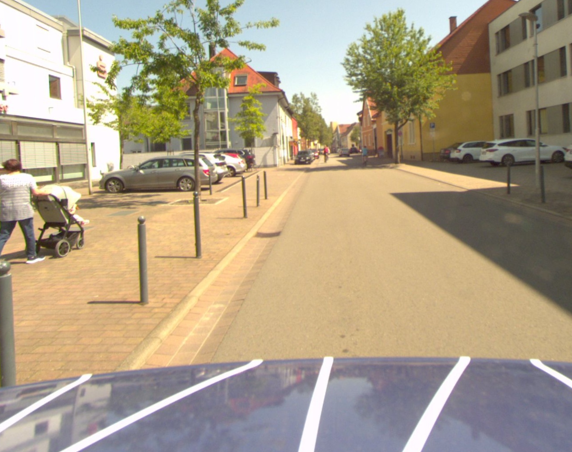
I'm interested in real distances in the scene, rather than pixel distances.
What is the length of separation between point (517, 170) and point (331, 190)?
32.3 ft

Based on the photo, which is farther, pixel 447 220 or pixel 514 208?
pixel 514 208

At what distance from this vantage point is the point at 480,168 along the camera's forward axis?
2137cm

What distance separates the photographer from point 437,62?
26519mm

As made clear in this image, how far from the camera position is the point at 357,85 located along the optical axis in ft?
90.0

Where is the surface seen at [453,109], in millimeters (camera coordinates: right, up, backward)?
(13673, 9309, -30444)

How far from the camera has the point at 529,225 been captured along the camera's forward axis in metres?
7.69

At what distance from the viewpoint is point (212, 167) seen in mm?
17188

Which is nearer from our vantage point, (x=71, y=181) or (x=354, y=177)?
(x=354, y=177)

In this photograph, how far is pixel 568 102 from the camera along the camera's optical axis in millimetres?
20473

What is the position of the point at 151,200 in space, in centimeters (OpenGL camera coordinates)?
(-471, 99, -1508)

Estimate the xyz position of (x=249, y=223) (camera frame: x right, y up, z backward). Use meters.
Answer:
(-0.82, 0.10, -9.87)

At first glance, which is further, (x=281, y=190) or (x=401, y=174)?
(x=401, y=174)

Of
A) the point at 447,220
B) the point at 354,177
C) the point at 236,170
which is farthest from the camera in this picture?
the point at 236,170

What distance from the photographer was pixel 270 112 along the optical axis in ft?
127

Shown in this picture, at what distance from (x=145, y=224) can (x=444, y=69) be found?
22.4m

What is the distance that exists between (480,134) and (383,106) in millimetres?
8749

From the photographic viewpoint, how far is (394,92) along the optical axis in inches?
987

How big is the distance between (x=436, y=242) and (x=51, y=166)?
873 inches

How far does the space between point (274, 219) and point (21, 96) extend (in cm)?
1785

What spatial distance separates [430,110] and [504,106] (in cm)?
553

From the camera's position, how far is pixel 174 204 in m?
13.8

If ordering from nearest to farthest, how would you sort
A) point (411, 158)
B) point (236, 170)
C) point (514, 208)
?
point (514, 208) < point (236, 170) < point (411, 158)
